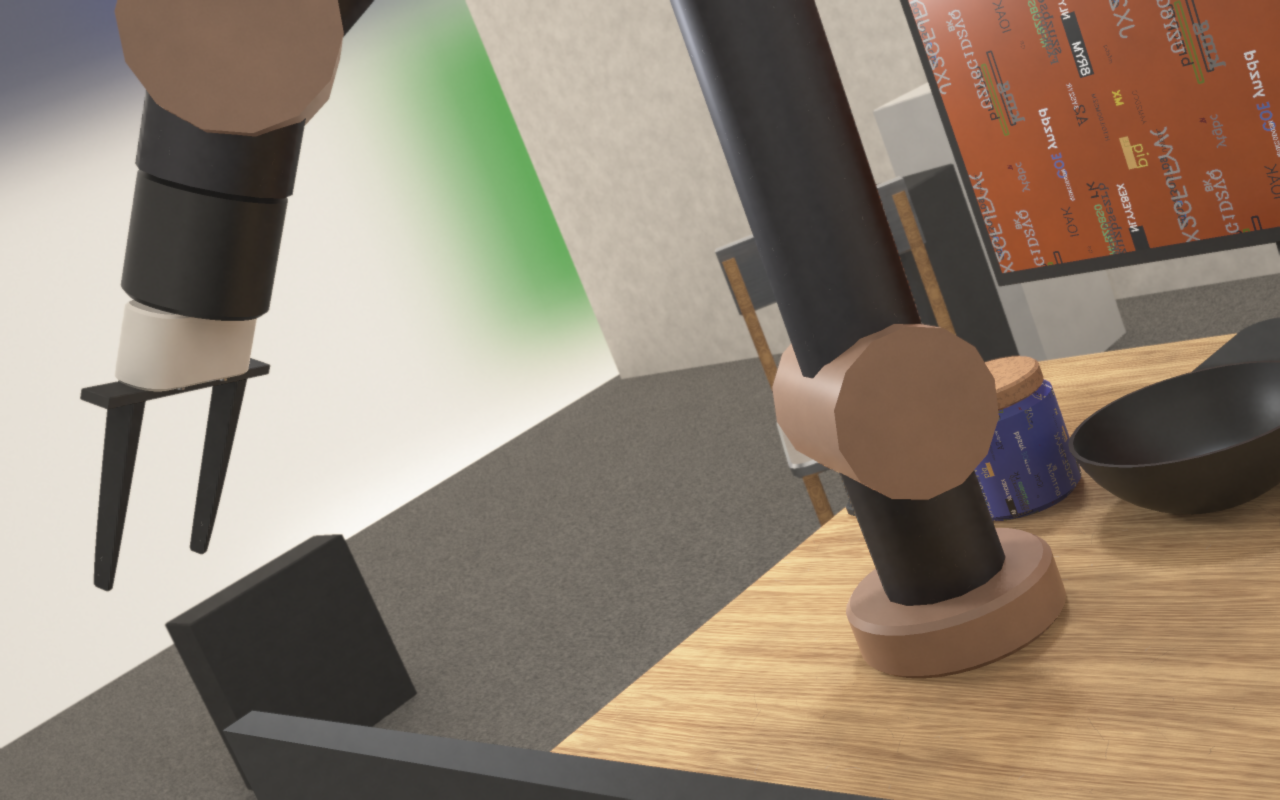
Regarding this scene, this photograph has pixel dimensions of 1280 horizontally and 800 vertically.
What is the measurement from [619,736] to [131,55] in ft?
1.657

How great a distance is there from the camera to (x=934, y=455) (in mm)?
771

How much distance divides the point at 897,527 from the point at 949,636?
68mm

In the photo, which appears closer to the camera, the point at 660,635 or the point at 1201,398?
the point at 1201,398

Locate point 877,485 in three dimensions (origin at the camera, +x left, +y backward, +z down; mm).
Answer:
(-131, -765, 47)

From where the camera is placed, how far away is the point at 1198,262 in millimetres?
4327

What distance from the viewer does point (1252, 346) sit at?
42.59 inches

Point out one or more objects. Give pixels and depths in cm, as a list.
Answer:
- bowl [1187,431]: 94.1 cm

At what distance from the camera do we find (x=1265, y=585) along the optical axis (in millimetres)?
752

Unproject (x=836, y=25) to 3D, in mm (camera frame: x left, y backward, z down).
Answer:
(-692, -4880, -1318)

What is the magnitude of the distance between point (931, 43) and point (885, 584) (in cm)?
52.3

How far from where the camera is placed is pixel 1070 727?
2.282 feet

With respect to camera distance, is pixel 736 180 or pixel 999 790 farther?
pixel 736 180

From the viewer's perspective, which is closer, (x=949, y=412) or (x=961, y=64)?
(x=949, y=412)

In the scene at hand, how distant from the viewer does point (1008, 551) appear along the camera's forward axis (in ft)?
2.742

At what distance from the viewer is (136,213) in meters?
0.667

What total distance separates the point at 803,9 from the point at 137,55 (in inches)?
13.44

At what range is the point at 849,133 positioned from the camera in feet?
2.499
